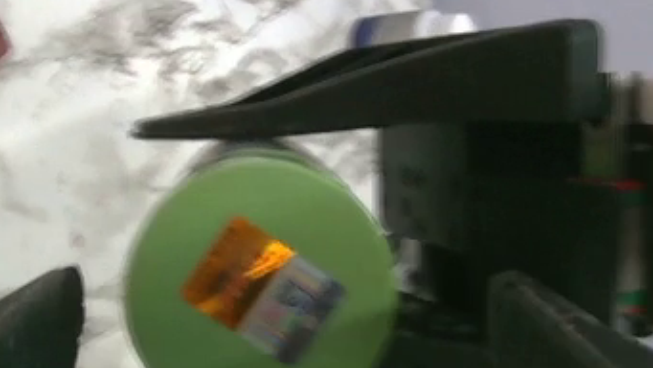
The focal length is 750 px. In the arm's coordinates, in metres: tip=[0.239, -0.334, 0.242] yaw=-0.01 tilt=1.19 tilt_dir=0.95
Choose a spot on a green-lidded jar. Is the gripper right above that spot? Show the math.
Green-lidded jar: at (261, 273)
Going straight down, the gripper lands at: (283, 281)
Gap right in the picture: about -0.015 m
Gap up in the picture: about 0.004 m
Picture right, in the arm's axes = (cos(yaw), sin(yaw)) = (cos(-0.01), sin(-0.01)) = (1.000, -0.010)
Picture up, in the arm's axes = (-sin(yaw), cos(yaw)) = (0.010, 1.000)
Move = gap right * picture right + gap up * picture up = -0.015 * (1.000, -0.010) + 0.004 * (0.010, 1.000) = (-0.015, 0.004) m
Target = tip + move = (0.239, -0.334) + (-0.015, 0.004) = (0.224, -0.330) m
Length of the move = sqrt((-0.015)^2 + 0.004^2) = 0.016 m
Lined up (within 0.02 m)? 0.016 < 0.02, so yes
